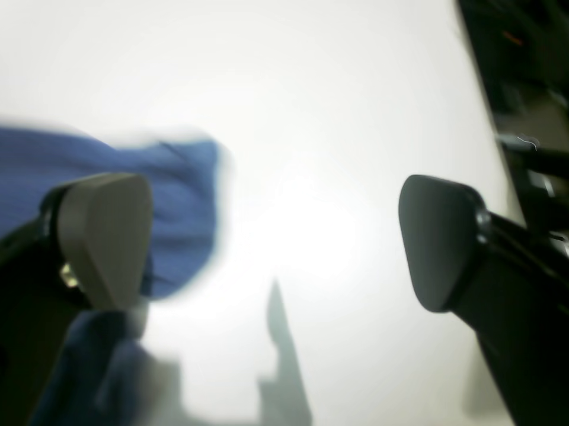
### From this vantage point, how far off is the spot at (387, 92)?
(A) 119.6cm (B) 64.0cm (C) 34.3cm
C

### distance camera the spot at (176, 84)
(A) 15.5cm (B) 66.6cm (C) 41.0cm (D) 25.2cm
D

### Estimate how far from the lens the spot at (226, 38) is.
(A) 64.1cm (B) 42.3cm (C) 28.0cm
C

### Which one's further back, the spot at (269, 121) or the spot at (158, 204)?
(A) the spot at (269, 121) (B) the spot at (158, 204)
A

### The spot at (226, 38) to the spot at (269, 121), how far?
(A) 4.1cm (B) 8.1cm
B

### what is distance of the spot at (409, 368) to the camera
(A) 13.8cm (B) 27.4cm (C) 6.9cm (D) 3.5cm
B

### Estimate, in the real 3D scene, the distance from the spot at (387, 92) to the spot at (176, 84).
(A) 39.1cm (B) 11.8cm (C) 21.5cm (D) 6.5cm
C

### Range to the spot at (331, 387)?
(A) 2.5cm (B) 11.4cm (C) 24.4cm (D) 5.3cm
C

